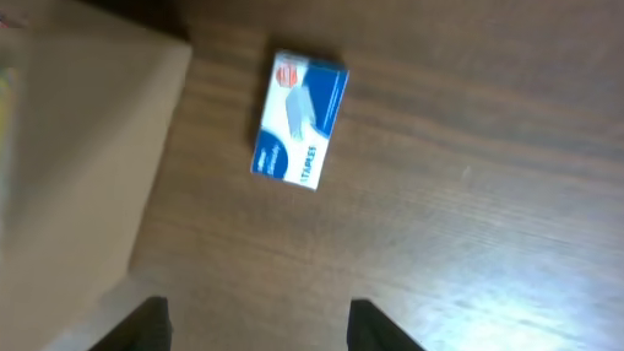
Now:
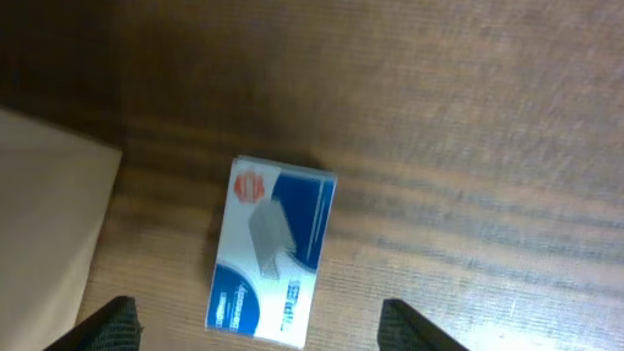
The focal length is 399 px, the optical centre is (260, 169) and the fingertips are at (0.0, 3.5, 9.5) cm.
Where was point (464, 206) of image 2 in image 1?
[441, 101]
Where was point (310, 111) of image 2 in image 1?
[335, 19]
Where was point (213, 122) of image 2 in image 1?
[262, 23]
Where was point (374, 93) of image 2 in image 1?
[383, 12]
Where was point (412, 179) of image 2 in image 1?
[406, 77]
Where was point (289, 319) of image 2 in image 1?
[308, 170]
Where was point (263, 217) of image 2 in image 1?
[295, 98]
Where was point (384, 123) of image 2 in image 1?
[388, 34]
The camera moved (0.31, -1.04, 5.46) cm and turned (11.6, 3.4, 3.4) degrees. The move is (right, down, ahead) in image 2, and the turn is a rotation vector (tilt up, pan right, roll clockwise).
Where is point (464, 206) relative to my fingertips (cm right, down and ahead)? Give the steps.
Same point in image 1: (441, 101)
Lens distortion: small
Without the rotation = (441, 101) rotated by (-11.6, -3.4, -3.4) degrees = (409, 174)
Shift in x = 409 − 464 = -55 px
Pixels from centre = 409 − 260 = 149 px
Depth = (focal length × move right − pixels from centre × move ahead) / shift = (399 × 0.31 − 149 × 5.46) / (-55) = (123.69 − 813.54) / (-55) = -689.85 / (-55) = 12.5 cm
Right of the camera = (x − centre x) × depth / focal length = (464 − 260) × 12.5 / 399 = 6.4 cm
Down from the camera = (y − centre y) × depth / focal length = (206 − 169) × 12.5 / 399 = 1.2 cm
From the fingertips = (right, down, depth) − fingertips = (6.4, 1.2, 12.5) − (0.0, 3.5, 9.5) = (6.4, -2.3, 3.0) cm
Between the fingers? no
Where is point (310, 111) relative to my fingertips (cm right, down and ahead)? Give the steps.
Same point in image 1: (335, 19)
Lens distortion: small
Without the rotation = (335, 19) rotated by (-11.6, -3.4, -3.4) degrees = (301, 103)
Shift in x = 301 − 310 = -9 px, too small to triangulate
Depth ≈ 12.9 cm
Right of the camera = (x − centre x) × depth / focal length = (310 − 260) × 12.9 / 399 = 1.6 cm
Down from the camera = (y − centre y) × depth / focal length = (111 − 169) × 12.9 / 399 = -1.9 cm
From the fingertips = (right, down, depth) − fingertips = (1.6, -1.9, 12.9) − (0.0, 3.5, 9.5) = (1.6, -5.4, 3.4) cm
Between the fingers? no
